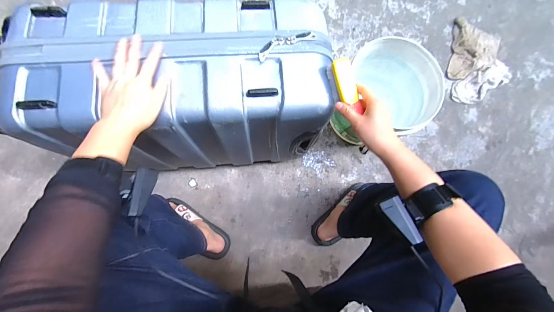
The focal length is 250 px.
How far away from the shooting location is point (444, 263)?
1.064 feet

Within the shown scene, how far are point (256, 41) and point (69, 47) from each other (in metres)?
0.316

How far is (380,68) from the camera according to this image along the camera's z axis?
80.1cm

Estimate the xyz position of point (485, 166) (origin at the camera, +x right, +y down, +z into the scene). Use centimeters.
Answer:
(75.9, 4.0, 91.1)

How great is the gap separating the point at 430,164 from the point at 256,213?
0.656 meters

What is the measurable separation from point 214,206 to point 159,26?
545 millimetres

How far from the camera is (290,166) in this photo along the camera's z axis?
866 mm

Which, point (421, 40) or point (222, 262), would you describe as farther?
point (421, 40)

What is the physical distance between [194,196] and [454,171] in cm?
70.7

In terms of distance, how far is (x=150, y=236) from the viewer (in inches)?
17.41

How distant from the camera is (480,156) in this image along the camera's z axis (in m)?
0.914

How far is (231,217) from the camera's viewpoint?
81.7 cm

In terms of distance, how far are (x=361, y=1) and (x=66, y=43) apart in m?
0.972

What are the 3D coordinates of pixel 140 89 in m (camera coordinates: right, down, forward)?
(-0.211, -0.102, 0.387)

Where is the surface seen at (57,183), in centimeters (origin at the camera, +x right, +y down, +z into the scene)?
(-23.5, 3.0, 26.7)

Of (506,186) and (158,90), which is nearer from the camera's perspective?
(158,90)

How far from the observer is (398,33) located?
0.969m

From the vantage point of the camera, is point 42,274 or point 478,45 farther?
point 478,45

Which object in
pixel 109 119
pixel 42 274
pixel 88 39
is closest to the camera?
pixel 42 274

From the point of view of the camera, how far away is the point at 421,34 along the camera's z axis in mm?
978

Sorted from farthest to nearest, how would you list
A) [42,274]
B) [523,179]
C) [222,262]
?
[523,179]
[222,262]
[42,274]

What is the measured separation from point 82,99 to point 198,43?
0.217m

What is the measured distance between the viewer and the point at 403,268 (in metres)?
0.425
